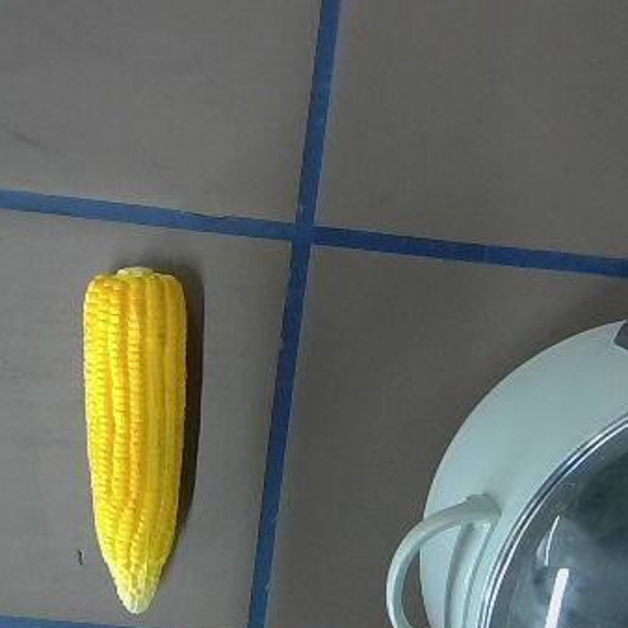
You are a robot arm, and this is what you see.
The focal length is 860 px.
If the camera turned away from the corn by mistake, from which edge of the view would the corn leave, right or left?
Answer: left
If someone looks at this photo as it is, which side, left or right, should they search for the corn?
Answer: left
